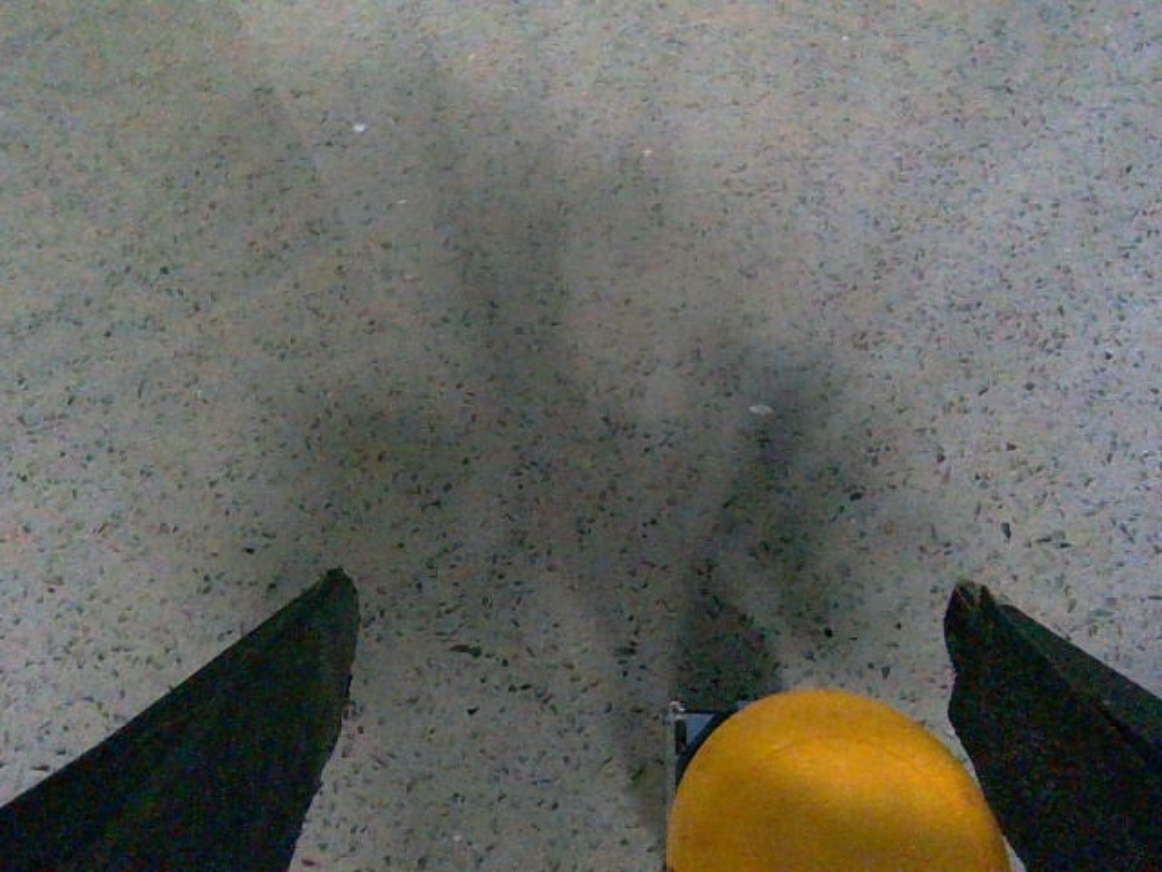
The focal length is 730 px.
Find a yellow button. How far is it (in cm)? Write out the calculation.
Location: (834, 787)
Edge pixels: (676, 781), (977, 781)
Apparent size = 977 - 676 = 301 px
True size ≈ 3.0 cm
Distance = focal length × true size / apparent size = 730 × 3.0 / 301 = 7.3 cm
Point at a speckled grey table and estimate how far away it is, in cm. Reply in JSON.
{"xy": [547, 273], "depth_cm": 19.9}
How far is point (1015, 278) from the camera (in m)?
0.19
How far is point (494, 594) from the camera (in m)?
0.16
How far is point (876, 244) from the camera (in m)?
0.20
